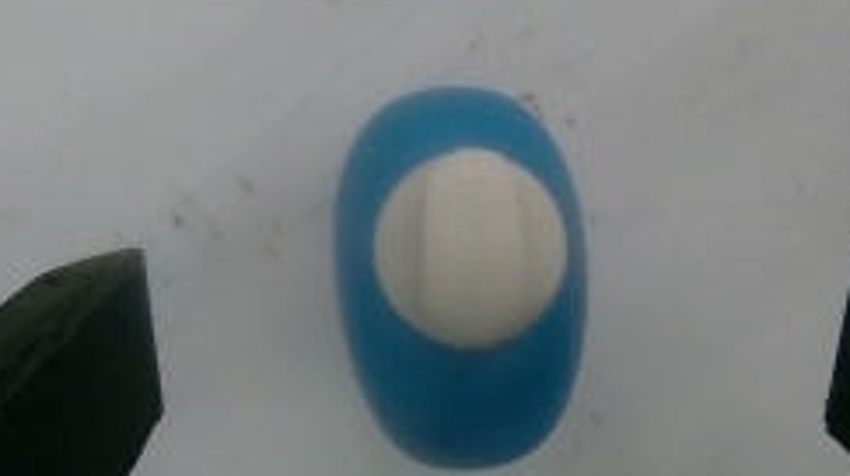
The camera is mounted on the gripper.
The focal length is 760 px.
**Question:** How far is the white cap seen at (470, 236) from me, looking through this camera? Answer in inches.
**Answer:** About 4.7 in

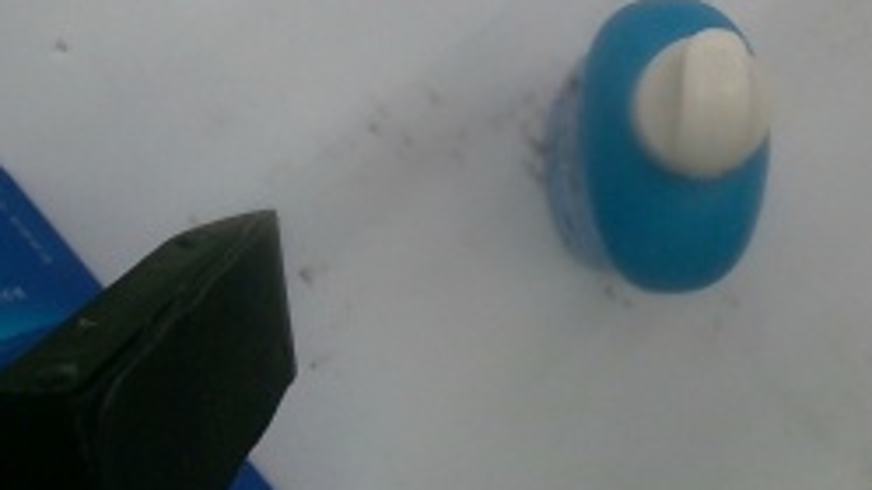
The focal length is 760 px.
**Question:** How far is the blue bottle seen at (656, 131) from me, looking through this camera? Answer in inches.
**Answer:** About 7.0 in

